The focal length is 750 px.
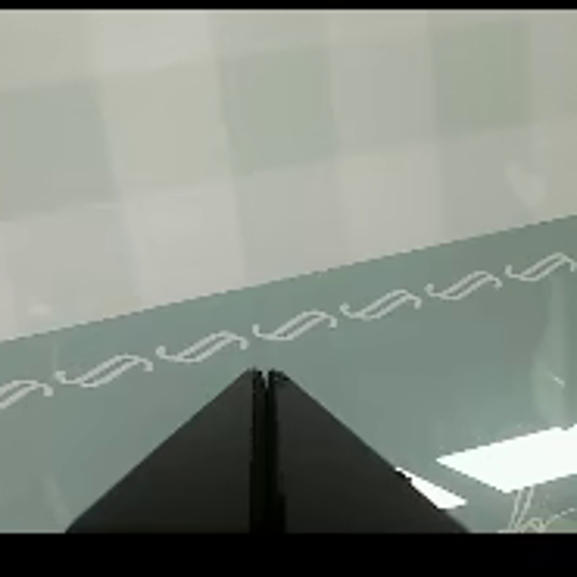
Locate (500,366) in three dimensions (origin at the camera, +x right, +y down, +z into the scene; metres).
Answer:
(0.086, 0.032, 0.306)

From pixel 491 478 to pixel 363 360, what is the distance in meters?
0.084

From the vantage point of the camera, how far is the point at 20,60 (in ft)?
0.743

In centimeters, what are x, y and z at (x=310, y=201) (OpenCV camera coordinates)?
(0.8, -3.1, 26.5)

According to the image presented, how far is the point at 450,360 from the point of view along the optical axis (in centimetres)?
29.8

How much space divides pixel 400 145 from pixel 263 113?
52mm

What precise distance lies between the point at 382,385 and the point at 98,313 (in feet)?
0.365

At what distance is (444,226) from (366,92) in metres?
0.059

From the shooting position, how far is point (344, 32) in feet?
0.835

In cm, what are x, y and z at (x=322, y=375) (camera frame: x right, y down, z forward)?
(1.3, 3.3, 28.2)

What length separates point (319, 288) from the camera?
0.274 meters

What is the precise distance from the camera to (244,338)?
26.9 centimetres

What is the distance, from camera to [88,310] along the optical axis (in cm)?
25.0

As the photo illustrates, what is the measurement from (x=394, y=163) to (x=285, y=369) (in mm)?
85

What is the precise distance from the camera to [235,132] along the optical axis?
25.1cm

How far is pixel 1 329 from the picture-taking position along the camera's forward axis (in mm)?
243

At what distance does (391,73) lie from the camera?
26.3 cm
